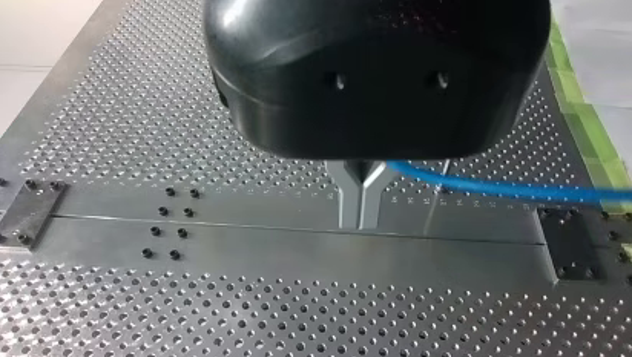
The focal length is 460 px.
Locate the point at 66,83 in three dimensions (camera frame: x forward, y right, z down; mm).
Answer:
(727, -380, -145)

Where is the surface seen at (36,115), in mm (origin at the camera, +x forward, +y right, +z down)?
(676, -398, -89)

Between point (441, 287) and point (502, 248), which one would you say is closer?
point (441, 287)

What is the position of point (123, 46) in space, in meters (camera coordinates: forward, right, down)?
(0.796, -0.321, -0.220)

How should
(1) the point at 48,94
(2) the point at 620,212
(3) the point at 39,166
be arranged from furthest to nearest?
(1) the point at 48,94
(3) the point at 39,166
(2) the point at 620,212

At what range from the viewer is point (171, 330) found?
1.518 feet

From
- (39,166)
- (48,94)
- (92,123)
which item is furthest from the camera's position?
(48,94)

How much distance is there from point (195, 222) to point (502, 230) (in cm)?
36.0

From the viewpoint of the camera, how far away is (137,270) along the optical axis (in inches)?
19.87

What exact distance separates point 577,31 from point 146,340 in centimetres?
86.6

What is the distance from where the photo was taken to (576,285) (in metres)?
0.493

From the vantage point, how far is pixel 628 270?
507mm

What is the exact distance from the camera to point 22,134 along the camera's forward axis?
649 mm

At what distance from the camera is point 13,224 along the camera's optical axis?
1.770 feet

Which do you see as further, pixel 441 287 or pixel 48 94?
pixel 48 94

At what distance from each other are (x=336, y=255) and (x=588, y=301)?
0.269 metres

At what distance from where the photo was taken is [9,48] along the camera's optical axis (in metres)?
0.882

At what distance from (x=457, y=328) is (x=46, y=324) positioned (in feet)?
1.339

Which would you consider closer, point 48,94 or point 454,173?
point 454,173

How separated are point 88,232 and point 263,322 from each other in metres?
0.235

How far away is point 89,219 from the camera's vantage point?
21.70 inches

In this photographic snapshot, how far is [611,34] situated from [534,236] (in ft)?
1.775

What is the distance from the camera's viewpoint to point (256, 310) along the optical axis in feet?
1.552
